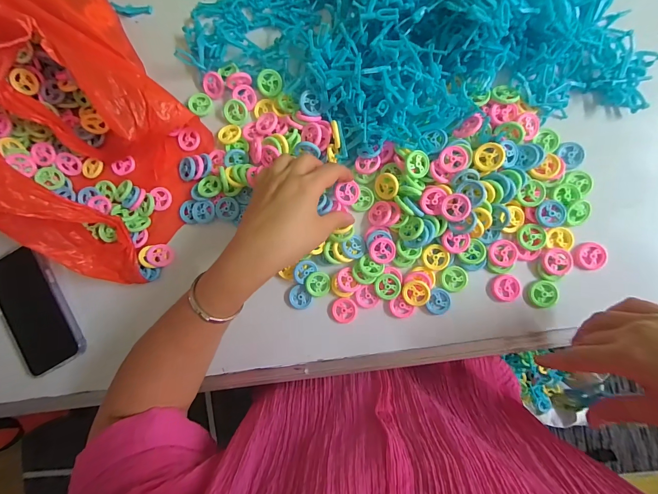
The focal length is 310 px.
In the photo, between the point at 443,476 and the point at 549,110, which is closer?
the point at 443,476

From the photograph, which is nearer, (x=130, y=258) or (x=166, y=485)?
(x=166, y=485)

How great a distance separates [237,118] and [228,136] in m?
0.026

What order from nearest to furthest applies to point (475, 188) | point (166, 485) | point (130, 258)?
point (166, 485)
point (475, 188)
point (130, 258)

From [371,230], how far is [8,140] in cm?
45.8

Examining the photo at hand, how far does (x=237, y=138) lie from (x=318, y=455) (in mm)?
356

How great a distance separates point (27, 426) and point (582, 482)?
117.5 cm

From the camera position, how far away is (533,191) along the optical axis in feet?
1.084

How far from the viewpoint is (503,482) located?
24.5 cm

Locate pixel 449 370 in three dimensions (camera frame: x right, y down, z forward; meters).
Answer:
(0.154, 0.158, 0.392)

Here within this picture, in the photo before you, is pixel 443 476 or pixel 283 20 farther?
pixel 283 20

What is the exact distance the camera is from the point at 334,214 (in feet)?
1.050

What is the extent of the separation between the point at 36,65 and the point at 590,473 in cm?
74.4

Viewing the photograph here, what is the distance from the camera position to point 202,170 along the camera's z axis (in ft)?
1.238

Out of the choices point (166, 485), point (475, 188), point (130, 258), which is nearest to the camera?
point (166, 485)

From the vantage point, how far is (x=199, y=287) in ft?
0.923

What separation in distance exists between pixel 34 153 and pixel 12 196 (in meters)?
0.115

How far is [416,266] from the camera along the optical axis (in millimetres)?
355

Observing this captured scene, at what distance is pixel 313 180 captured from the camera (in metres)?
0.282

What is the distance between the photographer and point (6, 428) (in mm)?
784

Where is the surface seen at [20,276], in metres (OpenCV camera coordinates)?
(-0.411, 0.039, 0.408)

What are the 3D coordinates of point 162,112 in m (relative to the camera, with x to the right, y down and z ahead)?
(-0.184, -0.149, 0.339)

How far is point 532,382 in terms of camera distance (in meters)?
0.629
